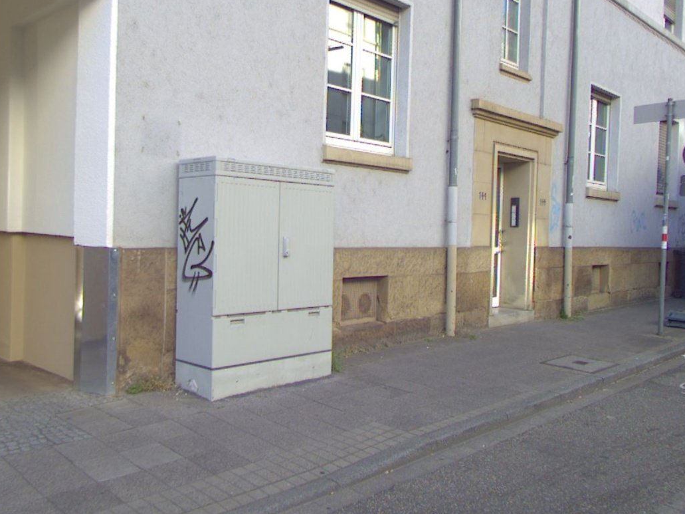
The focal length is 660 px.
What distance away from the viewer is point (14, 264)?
6016mm

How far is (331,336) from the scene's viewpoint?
693cm

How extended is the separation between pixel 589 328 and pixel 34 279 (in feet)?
24.3

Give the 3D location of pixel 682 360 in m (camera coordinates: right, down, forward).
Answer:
(3.97, 1.16, 8.29)

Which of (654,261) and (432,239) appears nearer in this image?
(432,239)

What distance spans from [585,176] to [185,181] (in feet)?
27.6

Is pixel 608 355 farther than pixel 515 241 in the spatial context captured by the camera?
No

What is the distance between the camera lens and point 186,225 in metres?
5.27

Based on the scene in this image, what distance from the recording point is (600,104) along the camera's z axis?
1323 cm

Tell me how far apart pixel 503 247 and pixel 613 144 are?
4087mm

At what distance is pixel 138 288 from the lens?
5.11 metres

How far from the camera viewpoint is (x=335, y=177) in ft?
19.7

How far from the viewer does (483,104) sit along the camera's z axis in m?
8.89

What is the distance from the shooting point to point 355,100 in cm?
736

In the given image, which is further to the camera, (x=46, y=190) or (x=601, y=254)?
(x=601, y=254)

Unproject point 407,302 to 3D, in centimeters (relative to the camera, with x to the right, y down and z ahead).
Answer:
(75, 52, 789)

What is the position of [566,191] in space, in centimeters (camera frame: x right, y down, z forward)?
(362, -103, 1121)

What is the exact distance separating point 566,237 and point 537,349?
3.89 metres

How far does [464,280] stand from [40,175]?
545 cm

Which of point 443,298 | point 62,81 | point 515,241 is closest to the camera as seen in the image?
point 62,81

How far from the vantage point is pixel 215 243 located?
503cm

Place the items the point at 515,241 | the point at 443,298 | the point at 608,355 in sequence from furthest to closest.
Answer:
the point at 515,241, the point at 443,298, the point at 608,355

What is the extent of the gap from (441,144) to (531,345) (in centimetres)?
255
